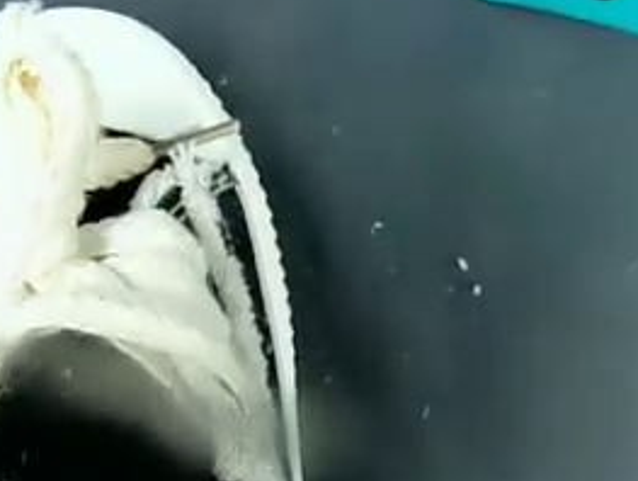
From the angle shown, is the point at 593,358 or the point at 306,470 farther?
the point at 593,358

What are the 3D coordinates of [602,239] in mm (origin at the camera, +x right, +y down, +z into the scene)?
(131, -6, 213)

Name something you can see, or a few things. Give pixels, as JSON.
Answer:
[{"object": "shoe", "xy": [103, 377]}]

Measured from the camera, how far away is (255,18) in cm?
17.5

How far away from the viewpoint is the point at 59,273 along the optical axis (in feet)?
0.25

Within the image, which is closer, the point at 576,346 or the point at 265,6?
the point at 265,6

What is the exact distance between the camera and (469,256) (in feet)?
0.63

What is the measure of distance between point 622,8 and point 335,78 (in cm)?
15.2

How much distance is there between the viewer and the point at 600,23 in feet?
0.72

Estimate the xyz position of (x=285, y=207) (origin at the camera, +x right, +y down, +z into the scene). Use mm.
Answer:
(-11, -11, 173)

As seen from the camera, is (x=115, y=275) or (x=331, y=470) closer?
(x=115, y=275)

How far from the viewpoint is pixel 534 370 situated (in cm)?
19.7

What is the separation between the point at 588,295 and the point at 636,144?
0.09m

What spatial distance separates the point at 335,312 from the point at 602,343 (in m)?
0.13

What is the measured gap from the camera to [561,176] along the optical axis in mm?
208

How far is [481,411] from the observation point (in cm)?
18.9

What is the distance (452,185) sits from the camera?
0.19 meters

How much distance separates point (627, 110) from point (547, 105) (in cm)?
5.9
